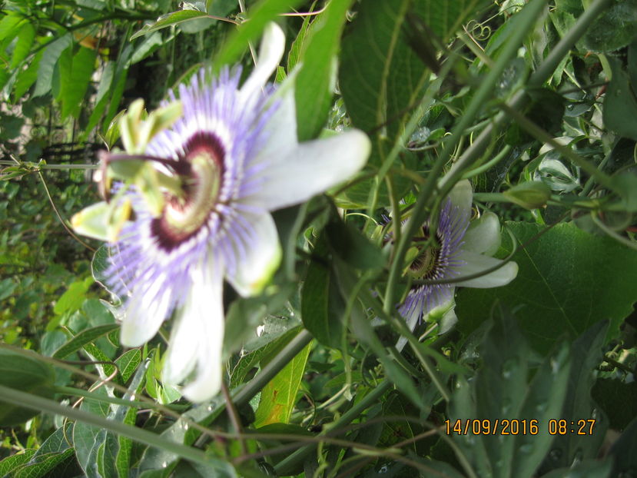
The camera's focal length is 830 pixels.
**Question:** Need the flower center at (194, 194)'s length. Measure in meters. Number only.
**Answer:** 0.031

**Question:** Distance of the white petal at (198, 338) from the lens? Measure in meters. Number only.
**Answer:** 0.198

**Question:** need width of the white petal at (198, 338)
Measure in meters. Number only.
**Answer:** 0.012

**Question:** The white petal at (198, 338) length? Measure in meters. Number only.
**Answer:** 0.032

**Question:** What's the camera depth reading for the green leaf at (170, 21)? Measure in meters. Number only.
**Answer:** 0.357

